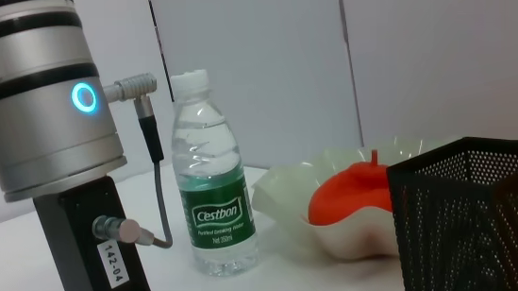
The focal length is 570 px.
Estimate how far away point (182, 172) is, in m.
0.488
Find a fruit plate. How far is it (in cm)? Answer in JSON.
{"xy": [284, 192], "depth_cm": 57.3}
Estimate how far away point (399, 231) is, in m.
0.347
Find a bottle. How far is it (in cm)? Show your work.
Position in the image: (207, 159)
Endpoints: (186, 74), (233, 274)
Size in pixels = sqrt((233 - 186)**2 + (274 - 74)**2) = 205 px
Physical size ~ 17.7 cm
Distance = focal length * physical size / size in pixels = 570 * 17.7 / 205 = 49.2 cm
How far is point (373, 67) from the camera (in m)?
0.615
